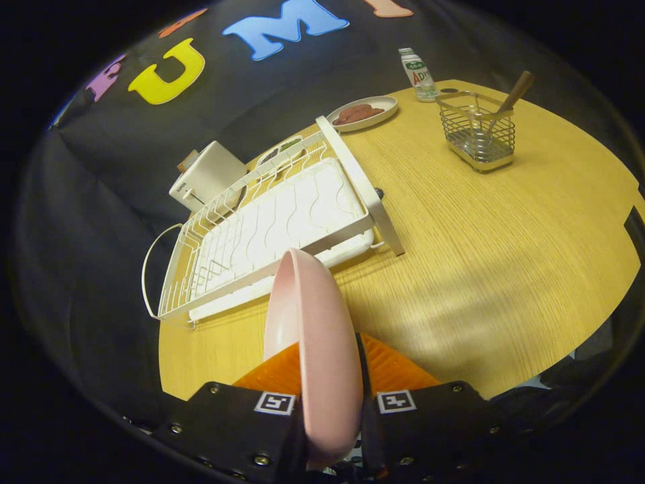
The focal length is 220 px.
Question: Which object, the spot at (x=262, y=319) or the spot at (x=432, y=216), has more distance to the camera? Reply in plain English.
Answer: I think the spot at (x=262, y=319).

Question: Of the two, the spot at (x=360, y=116) and the spot at (x=244, y=107), which one is farther back? Reply in plain English.
Answer: The spot at (x=244, y=107).

Question: The spot at (x=447, y=309) and the spot at (x=398, y=265): which one is nearer to the camera? Reply in plain English.
Answer: I'd say the spot at (x=447, y=309).

Question: What distance separates the spot at (x=475, y=173) from the camera, in millimeters? Reply in plain English.
Answer: Depth: 226 mm.

